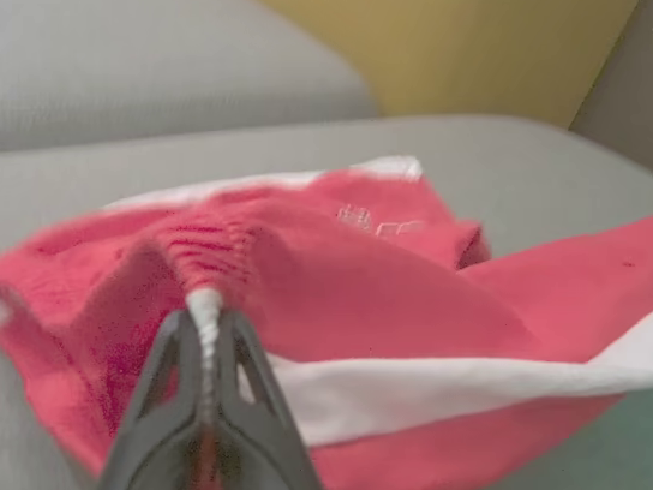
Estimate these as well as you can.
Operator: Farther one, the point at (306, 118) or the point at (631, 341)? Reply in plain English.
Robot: Ranking the point at (306, 118) and the point at (631, 341) by depth, the farther comes out as the point at (306, 118).
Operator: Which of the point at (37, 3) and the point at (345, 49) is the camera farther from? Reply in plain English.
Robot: Between the point at (37, 3) and the point at (345, 49), the object deeper in the scene is the point at (345, 49).
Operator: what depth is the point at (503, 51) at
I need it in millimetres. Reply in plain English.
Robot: The point at (503, 51) sits 763 mm from the camera.
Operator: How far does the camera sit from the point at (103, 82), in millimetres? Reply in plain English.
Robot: From the viewpoint of this photo, the point at (103, 82) is 549 mm away.
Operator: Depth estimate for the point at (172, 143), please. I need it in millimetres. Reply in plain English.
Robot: The point at (172, 143) appears at a camera distance of 415 mm.
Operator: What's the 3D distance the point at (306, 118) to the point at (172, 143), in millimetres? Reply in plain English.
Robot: Going straight from the point at (306, 118) to the point at (172, 143) covers 286 mm.
